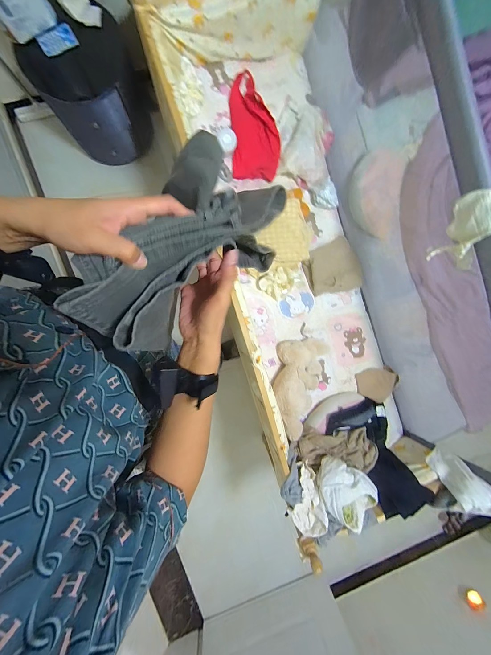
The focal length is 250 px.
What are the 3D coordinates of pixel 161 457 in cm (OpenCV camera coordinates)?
(-12.2, 18.9, 36.3)

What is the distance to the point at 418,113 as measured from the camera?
1.066 meters

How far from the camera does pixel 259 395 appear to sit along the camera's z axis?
997 millimetres

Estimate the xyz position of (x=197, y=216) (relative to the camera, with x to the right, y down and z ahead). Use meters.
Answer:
(-0.054, -0.126, 0.284)

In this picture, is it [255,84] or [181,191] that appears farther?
[255,84]

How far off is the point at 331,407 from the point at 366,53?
1.208 m

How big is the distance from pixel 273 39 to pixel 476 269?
120.3cm

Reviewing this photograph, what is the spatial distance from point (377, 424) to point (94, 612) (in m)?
1.074

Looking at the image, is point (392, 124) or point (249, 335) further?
point (392, 124)

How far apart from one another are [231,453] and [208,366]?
1.618 meters

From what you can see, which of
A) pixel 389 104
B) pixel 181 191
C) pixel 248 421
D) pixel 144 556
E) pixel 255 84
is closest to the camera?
pixel 144 556

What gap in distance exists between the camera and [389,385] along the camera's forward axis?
1.048 metres

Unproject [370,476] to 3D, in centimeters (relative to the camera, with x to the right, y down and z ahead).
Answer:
(45.2, 54.0, 90.1)

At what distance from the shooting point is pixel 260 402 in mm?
990

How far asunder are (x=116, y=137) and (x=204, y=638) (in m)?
2.805

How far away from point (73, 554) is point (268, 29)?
1.409 m

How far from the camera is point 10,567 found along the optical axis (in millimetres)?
165

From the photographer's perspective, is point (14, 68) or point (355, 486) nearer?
point (355, 486)

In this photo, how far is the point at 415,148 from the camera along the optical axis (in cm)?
105.5

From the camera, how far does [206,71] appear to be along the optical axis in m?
0.922

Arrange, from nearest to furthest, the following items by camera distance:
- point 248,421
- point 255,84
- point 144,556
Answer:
point 144,556 → point 255,84 → point 248,421

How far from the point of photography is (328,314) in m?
1.057

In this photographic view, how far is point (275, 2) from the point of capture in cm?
80.1
